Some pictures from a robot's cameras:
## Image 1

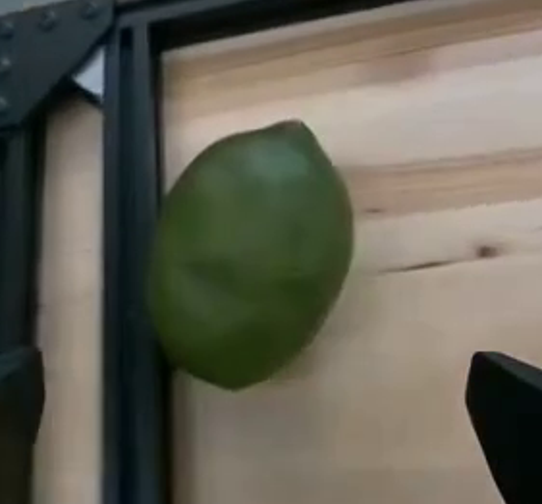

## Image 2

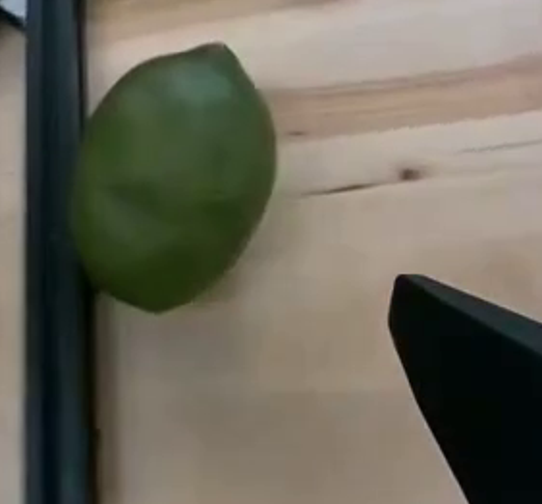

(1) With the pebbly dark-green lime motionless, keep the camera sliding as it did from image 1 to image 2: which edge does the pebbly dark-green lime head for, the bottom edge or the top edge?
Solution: the top edge
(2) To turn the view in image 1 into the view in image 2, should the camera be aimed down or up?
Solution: down
